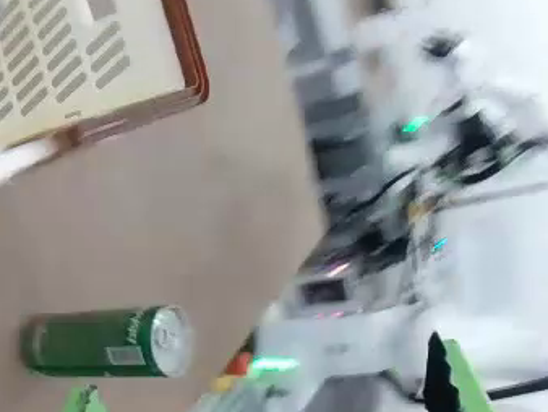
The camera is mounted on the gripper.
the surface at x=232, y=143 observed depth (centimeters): 85.0
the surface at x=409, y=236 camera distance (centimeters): 286.2
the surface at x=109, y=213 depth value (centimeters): 56.5
